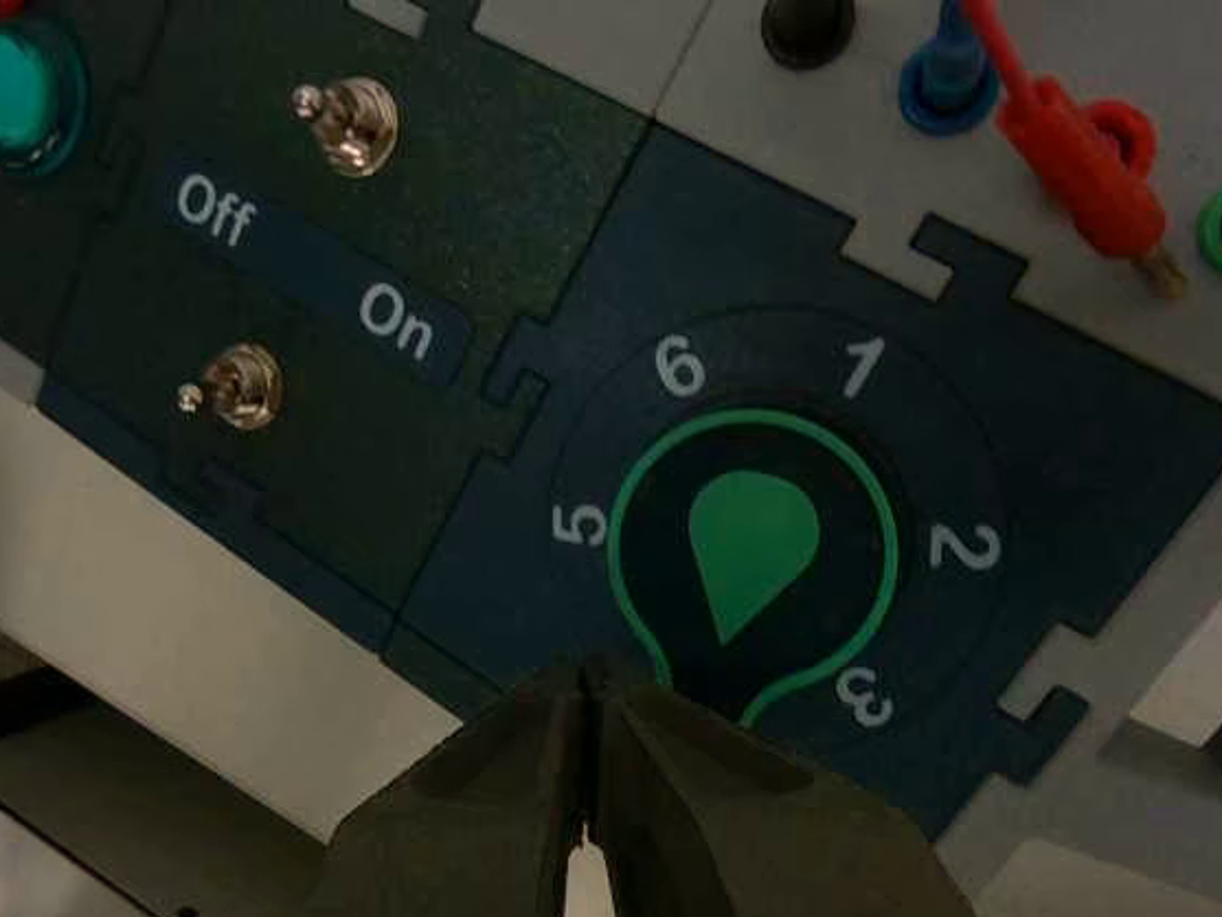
Prompt: Judging by the image, how wide do you think the knob is?
Response: ~1.6 inches.

Prompt: What's the distance from my viewpoint to the knob?
Response: ~5.2 inches.

